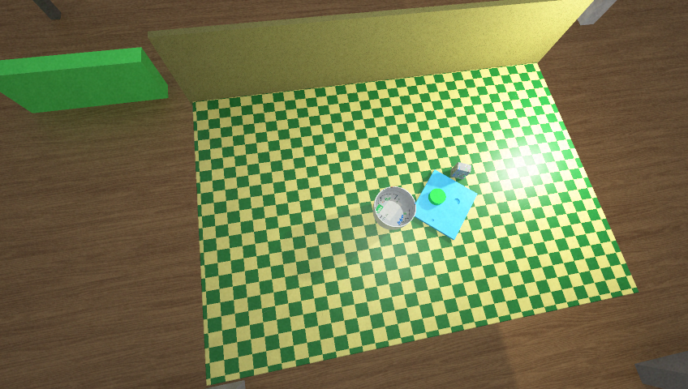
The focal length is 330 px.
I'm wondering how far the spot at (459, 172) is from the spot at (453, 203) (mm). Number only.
103
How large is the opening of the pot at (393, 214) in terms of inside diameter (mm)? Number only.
120
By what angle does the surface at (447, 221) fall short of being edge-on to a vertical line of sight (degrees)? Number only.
90
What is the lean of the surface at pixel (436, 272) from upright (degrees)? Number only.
90
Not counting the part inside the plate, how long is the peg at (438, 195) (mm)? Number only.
20
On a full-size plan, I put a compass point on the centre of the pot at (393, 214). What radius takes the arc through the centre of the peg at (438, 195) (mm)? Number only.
168
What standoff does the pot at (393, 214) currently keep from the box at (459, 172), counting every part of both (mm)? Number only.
194
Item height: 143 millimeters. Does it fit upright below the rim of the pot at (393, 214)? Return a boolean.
false
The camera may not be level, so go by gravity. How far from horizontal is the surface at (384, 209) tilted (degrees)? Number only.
0
